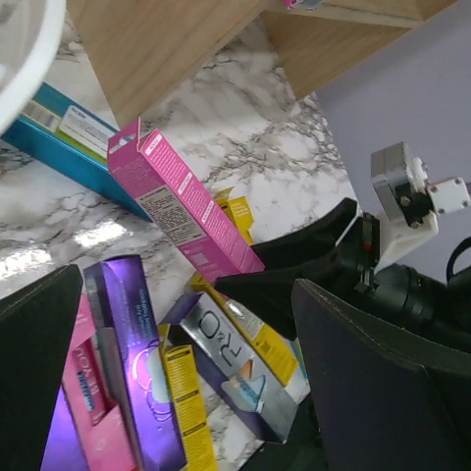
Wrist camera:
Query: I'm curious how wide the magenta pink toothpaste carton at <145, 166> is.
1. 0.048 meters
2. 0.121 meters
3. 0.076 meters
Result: 1
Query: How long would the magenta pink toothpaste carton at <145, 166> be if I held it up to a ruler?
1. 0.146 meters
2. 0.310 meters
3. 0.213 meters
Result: 1
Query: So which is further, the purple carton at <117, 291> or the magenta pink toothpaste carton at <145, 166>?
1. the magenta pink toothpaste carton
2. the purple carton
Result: 2
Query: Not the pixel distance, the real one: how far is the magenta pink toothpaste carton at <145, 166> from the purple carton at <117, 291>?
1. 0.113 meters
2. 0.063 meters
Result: 1
